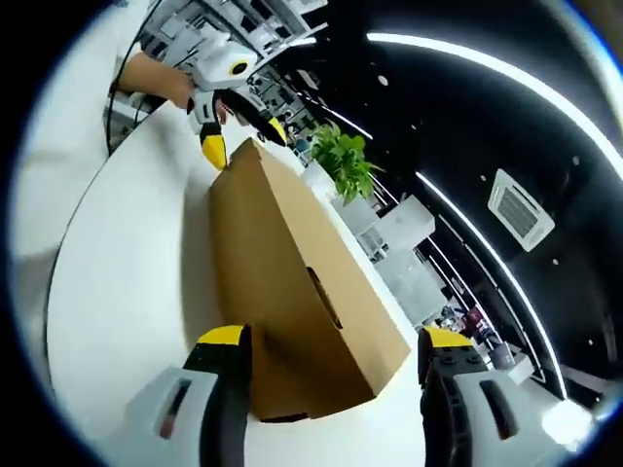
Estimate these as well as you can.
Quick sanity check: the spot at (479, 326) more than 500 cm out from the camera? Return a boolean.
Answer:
false
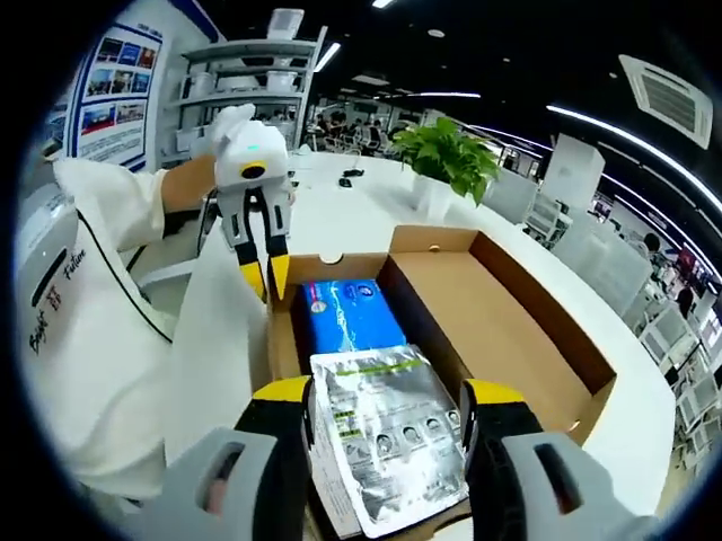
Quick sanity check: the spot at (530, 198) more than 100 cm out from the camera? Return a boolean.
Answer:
true
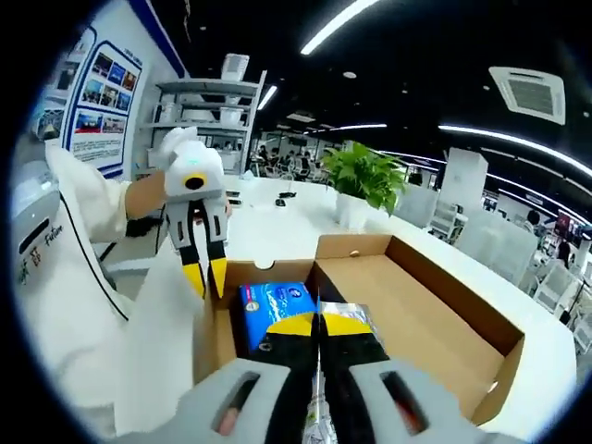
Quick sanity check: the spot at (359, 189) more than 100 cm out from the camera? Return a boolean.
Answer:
false
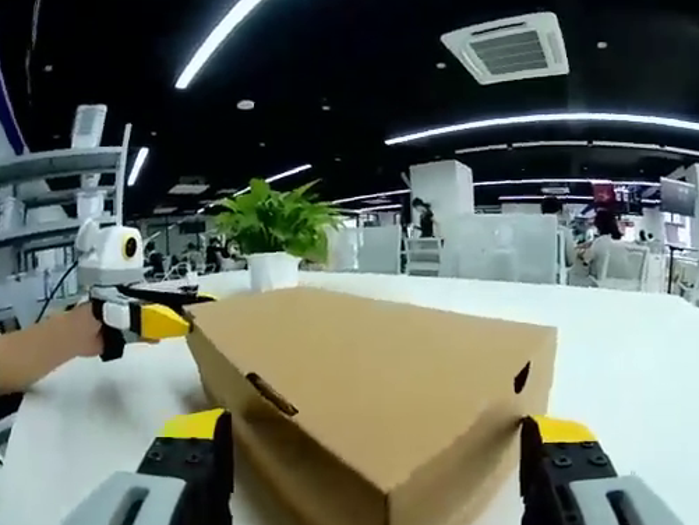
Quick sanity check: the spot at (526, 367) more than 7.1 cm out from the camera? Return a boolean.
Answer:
true
